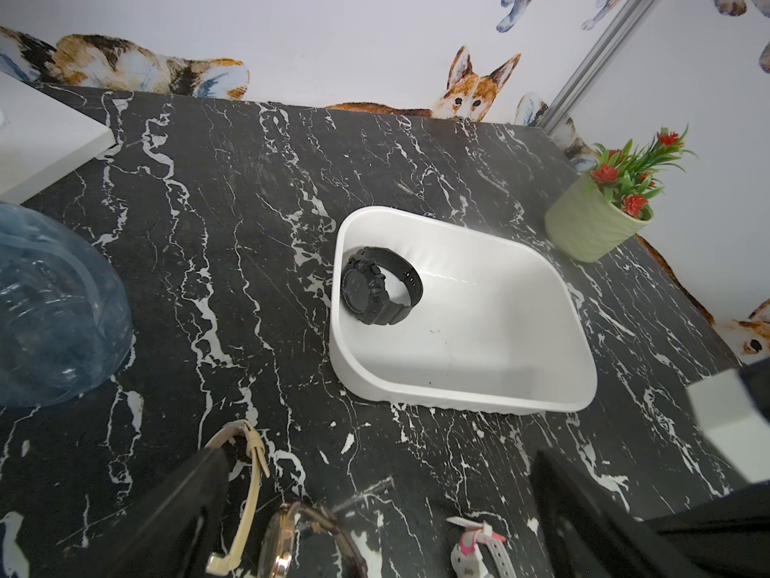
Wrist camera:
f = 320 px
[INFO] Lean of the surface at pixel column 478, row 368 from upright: 88 degrees
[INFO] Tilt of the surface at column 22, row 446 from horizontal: 0 degrees
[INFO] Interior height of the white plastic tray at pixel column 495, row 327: 63 millimetres
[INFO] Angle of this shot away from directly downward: 38 degrees
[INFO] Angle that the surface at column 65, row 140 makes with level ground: 3 degrees
